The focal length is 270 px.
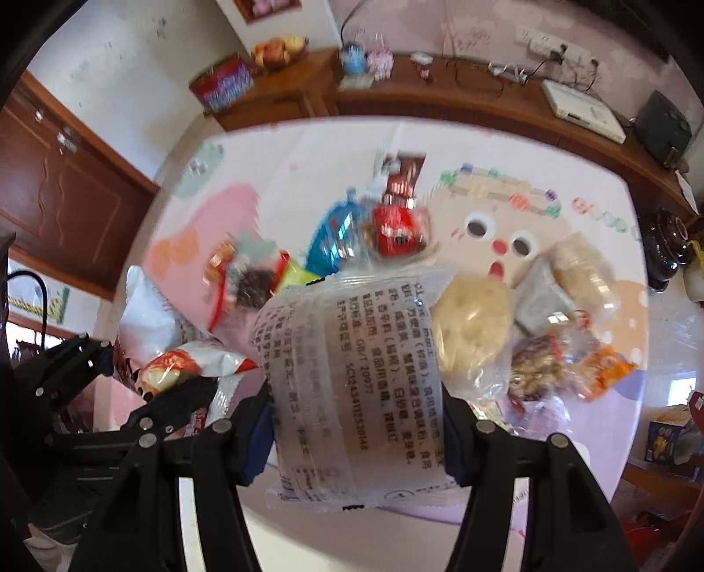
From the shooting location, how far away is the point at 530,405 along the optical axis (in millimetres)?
153

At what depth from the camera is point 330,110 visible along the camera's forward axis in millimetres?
849

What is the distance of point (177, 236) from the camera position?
0.31 meters

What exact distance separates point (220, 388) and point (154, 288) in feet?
0.24

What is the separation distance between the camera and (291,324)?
4.33 inches

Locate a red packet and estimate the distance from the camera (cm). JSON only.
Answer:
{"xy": [398, 231], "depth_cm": 19.5}

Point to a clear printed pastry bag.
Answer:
(352, 379)

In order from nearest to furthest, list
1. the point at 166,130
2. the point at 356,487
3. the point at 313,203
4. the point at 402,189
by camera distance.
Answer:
the point at 356,487 → the point at 402,189 → the point at 313,203 → the point at 166,130

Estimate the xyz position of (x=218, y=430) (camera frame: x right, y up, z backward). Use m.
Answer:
(-0.042, -0.040, -0.070)

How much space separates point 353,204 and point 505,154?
184mm

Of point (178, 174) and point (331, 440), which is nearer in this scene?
point (331, 440)

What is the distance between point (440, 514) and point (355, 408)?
0.17 metres

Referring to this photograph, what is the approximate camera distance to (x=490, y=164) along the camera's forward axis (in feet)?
0.75

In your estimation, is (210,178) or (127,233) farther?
(127,233)

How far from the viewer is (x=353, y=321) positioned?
0.10m

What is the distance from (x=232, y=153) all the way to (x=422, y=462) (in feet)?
1.40

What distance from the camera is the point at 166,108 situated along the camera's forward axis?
1264mm

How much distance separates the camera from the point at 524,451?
0.207 ft

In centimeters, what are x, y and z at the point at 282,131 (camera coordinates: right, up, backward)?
(-9.9, 24.1, -31.4)
